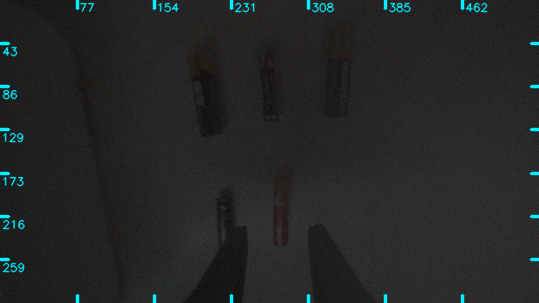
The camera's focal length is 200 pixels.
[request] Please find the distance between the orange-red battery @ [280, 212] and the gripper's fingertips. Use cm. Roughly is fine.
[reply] 4
